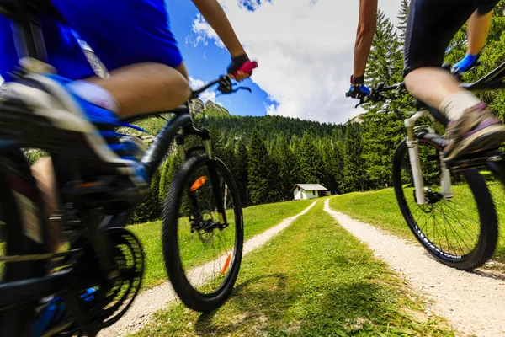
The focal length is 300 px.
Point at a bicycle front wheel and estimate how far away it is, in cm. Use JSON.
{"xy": [203, 235], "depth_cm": 147.1}
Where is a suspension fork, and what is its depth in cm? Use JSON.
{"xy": [415, 156], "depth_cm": 166.5}
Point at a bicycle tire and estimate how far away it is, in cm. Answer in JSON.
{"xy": [174, 245], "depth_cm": 108.6}
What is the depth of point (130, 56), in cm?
87.4
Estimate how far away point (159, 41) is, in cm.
90.4
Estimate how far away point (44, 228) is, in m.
0.738
